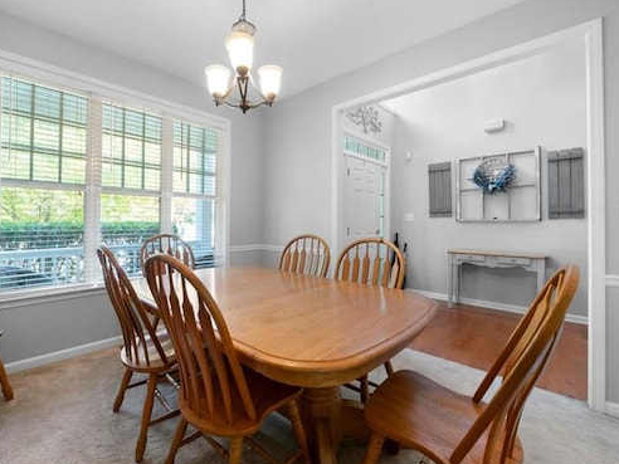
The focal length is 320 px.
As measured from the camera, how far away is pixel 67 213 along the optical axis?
233 cm

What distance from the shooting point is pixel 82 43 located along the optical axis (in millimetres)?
2343

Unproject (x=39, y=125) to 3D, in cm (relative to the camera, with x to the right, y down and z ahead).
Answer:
(-207, -82, 215)

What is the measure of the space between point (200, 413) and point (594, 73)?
2.73 metres

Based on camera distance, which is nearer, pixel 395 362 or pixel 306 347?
pixel 306 347

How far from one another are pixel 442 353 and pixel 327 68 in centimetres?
277

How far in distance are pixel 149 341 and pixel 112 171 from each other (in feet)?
5.36

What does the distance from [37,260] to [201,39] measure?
2169 mm

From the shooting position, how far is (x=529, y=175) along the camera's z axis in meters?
4.11

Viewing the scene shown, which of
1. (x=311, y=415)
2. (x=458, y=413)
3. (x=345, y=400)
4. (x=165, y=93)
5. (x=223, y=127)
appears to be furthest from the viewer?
(x=223, y=127)

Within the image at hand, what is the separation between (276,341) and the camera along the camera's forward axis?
1014 mm

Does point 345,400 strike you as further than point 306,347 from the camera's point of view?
Yes

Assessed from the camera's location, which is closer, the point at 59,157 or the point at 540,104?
the point at 59,157

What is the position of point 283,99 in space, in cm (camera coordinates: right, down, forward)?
(-34, -159, 372)

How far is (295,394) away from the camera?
47.8 inches

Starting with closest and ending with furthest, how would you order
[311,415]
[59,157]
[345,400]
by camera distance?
1. [311,415]
2. [345,400]
3. [59,157]

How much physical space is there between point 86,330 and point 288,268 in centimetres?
175

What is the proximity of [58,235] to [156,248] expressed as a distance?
2.49 feet

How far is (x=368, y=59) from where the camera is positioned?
2.92 meters

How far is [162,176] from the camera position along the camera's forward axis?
293 centimetres

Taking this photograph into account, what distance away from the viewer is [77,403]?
69.0 inches

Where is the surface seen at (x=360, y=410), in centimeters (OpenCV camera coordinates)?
(24, 91, 168)

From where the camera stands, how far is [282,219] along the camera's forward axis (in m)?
3.77
